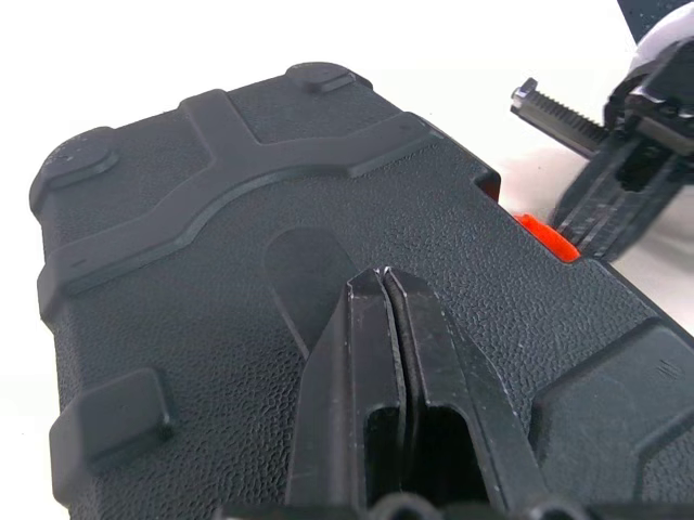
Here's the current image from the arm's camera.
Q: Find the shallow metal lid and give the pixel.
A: I don't see a shallow metal lid.
Q: Next: depth of the spot at pixel (579, 126) minus depth of the spot at pixel (344, 353). (Unit: centimeters)
A: 10.3cm
Q: Find the real distance, not the image one, between the textured lid at (206, 206) and the spot at pixel (555, 335). (Unit: centimeters)
A: 9.6cm
